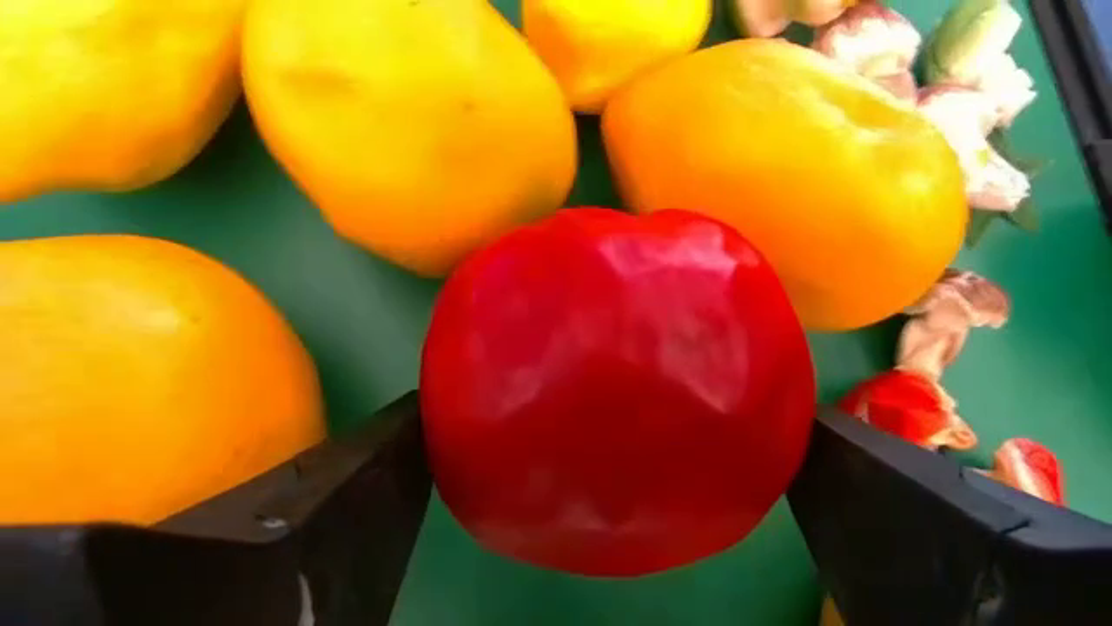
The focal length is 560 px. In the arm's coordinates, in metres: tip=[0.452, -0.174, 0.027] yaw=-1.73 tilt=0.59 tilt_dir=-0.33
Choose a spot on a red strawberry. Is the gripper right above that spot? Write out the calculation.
Red strawberry: pixel (617, 392)
Going straight down, the gripper lands at: (612, 417)
Error right in the picture ≈ -0.006 m
Error up in the picture ≈ 0.001 m
Picture right, in the arm's axes = (cos(yaw), sin(yaw)) = (cos(-1.73), sin(-1.73)) = (-0.159, -0.987)
Picture up, in the arm's axes = (-sin(yaw), cos(yaw)) = (0.987, -0.159)
Move = error right * picture right + error up * picture up = -0.006 * (-0.159, -0.987) + 0.001 * (0.987, -0.159) = (0.002, 0.006) m
Goal = tip + move = (0.452, -0.174) + (0.002, 0.006) = (0.454, -0.168) m
Length of the move = sqrt(0.002^2 + 0.006^2) = 0.006 m
Lined up (within 0.02 m)? 0.006 < 0.02, so yes
